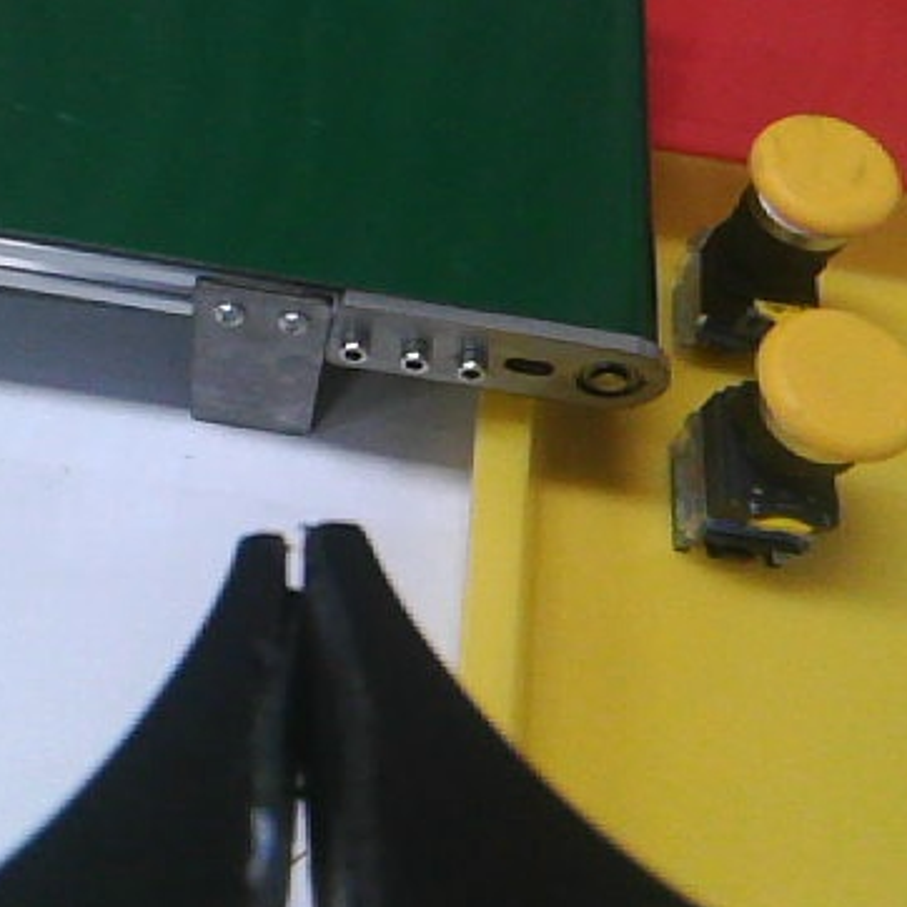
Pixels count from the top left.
[request] In the frame, is the yellow button at (820,169) to the right or to the left of the metal bracket at (259,336)?
[A] left [B] right
[reply] [B]
[request] Going by the photo, to move the metal bracket at (259,336) to where the yellow tray at (860,730) is, would you go right or left?
[A] left [B] right
[reply] [B]
[request] Is a finger opening of 8 cm wide enough for the yellow button at (820,169)?
[A] Yes [B] No
[reply] [A]
[request] On the screen, to get to the yellow tray at (860,730), which vertical direction does the yellow button at (820,169) need to take?
[A] down [B] up
[reply] [A]
[request] Does the metal bracket at (259,336) need to move down or up in the image so that it reaches the yellow button at (820,169)?
[A] up [B] down
[reply] [A]
